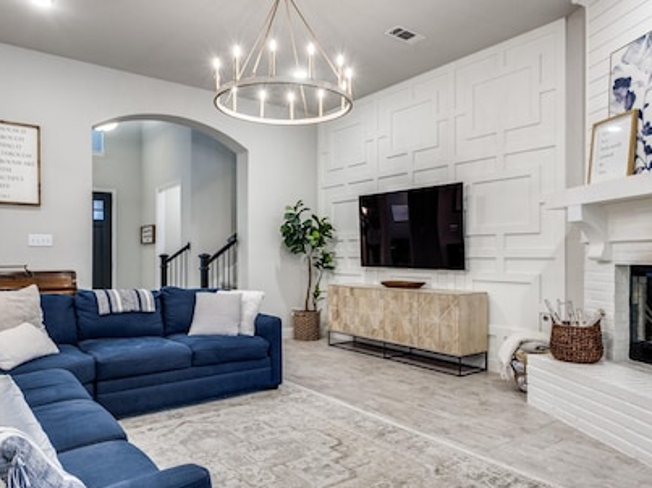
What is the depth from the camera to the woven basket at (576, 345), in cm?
336.7
